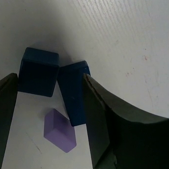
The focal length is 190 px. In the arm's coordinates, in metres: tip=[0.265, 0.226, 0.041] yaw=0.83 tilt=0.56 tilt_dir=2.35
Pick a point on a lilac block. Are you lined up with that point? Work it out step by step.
Lilac block: pixel (60, 130)
Spot straight below the gripper: (49, 76)
Offset right in the image ≈ 0.009 m
Offset up in the image ≈ -0.056 m
Image right, in the arm's axes = (cos(yaw), sin(yaw)) = (cos(0.83), sin(0.83)) = (0.675, 0.738)
Image up, in the arm's axes = (-sin(yaw), cos(yaw)) = (-0.738, 0.675)
Move = offset right × image right + offset up × image up = 0.009 × (0.675, 0.738) + (-0.056) × (-0.738, 0.675) = (0.047, -0.031) m
New position = tip + move = (0.265, 0.226) + (0.047, -0.031) = (0.312, 0.195) m
Distance to move = √(0.047² + (-0.031)²) = 0.056 m
Lined up (within 0.02 m)? 0.056 ≥ 0.02, so no
